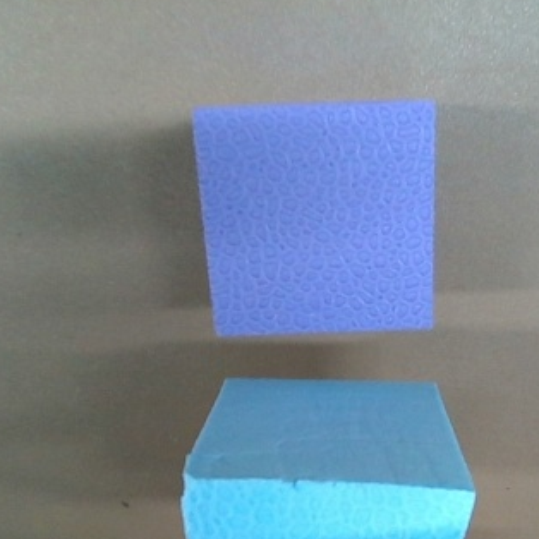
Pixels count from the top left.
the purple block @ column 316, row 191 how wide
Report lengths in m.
Around 0.059 m
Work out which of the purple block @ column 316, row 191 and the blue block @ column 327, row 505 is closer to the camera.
The blue block
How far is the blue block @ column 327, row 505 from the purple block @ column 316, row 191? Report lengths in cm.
Around 8.1 cm
